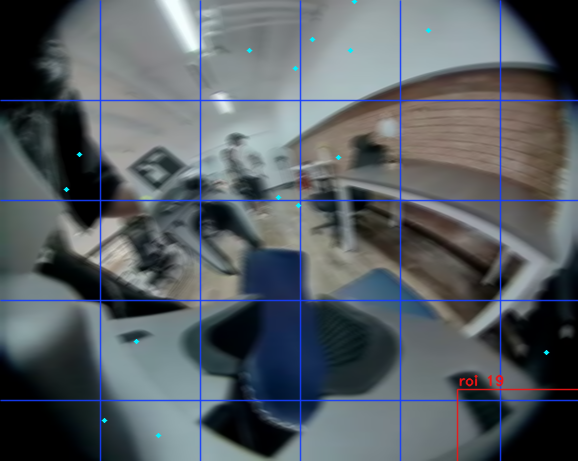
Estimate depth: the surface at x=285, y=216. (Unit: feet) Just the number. 8
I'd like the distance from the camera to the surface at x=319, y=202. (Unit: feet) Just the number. 4
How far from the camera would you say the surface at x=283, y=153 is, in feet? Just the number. 13
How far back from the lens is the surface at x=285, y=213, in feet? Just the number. 8
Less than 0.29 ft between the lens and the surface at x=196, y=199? No
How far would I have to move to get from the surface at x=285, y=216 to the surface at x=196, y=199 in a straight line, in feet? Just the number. 7
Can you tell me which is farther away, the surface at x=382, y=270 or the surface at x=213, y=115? surface at x=213, y=115
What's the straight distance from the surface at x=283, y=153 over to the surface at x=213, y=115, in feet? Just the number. 8
